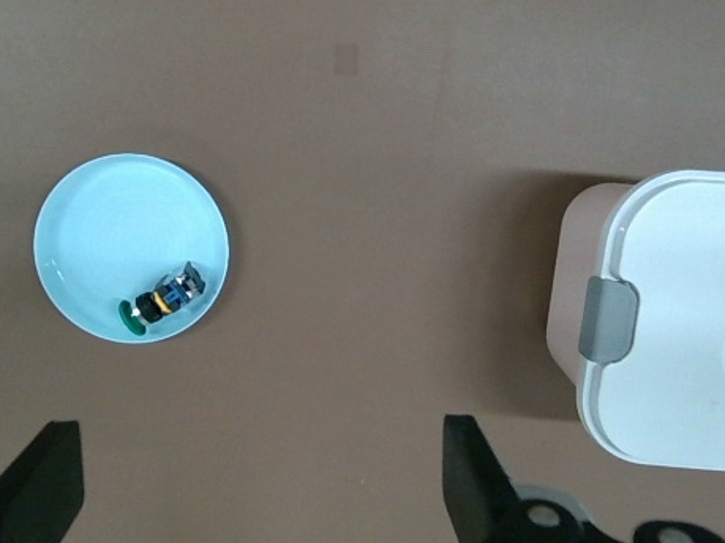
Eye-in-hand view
Input: Suppose the green switch gets flicked horizontally so it leaves the picture as soon as possible. Does it go right or left?
Output: left
Input: If this photo were flipped top-to-bottom, on which side of centre would the green switch be: left or right?
Output: left
